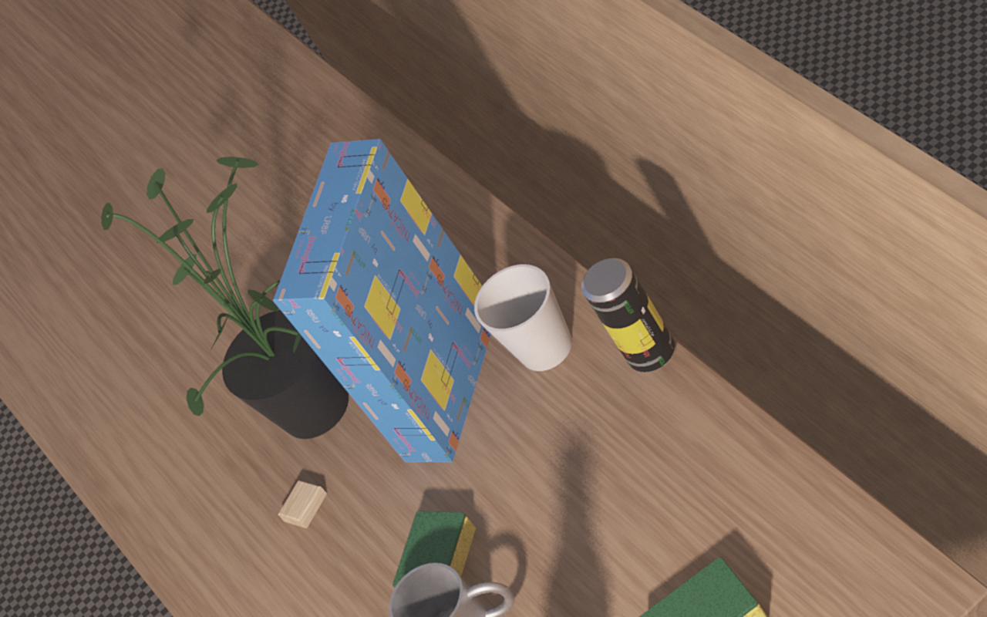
Question: Measure the block at (302, 504) to the sponge at (436, 541), straight line. Use centimeters. Round it. Say it as you would aloud.
Answer: Nineteen centimetres

Question: Please report the distance between the lens and the sponge at (436, 541). Use centimeters. Round it. Say it as you would aloud.
Answer: Two hundred twenty centimetres

Question: If I'm looking through this camera, how far away is the box at (386, 301) in centimeters? Round it. Say it as you would aloud.
Answer: Two hundred nineteen centimetres

Question: Range to the block at (302, 504) in centimeters? Round it. Say it as you would aloud.
Answer: Two hundred thirty-two centimetres

Question: From the camera's point of view, which is nearer: the cup at (524, 316) or the point at (48, 521)?
Answer: The cup at (524, 316)

Question: Check whether the distance from the camera to the point at (658, 355) is below 450 centimetres. (Y/N)
Answer: Y

Question: At what distance from the camera does the point at (316, 508) appear in centimeters? Round it. Say it as you would aloud.
Answer: Two hundred thirty-three centimetres

